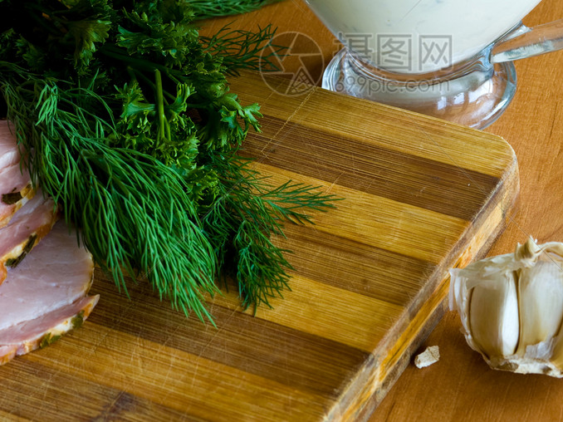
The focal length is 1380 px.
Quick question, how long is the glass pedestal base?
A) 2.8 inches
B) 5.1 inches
A
